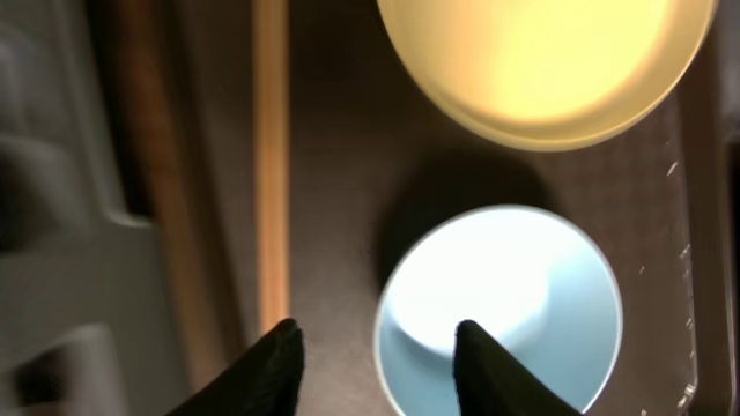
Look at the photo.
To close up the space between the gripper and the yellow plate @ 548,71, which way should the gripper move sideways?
right
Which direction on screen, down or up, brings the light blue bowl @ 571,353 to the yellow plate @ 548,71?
up
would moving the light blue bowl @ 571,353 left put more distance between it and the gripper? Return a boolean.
false
